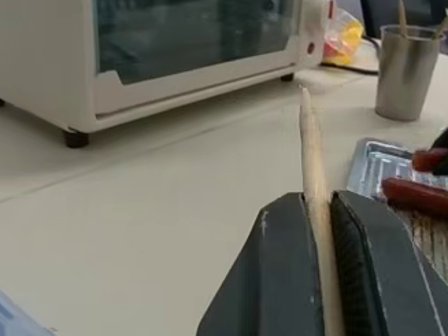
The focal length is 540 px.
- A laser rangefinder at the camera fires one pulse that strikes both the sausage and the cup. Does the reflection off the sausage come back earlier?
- yes
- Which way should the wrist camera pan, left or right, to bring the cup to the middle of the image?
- right
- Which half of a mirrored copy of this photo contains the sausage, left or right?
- left
